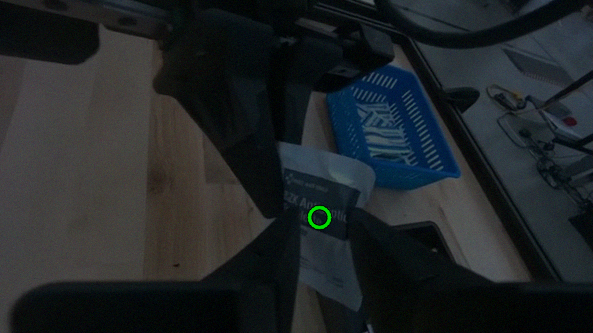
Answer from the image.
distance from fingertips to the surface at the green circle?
0.5 centimetres.

